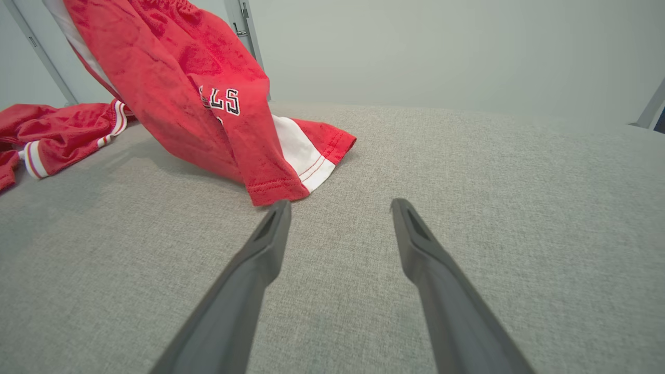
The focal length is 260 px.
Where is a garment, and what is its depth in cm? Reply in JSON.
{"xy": [177, 88], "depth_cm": 20.3}
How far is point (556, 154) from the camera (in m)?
0.242
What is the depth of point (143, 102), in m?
0.209
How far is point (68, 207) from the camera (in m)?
0.234
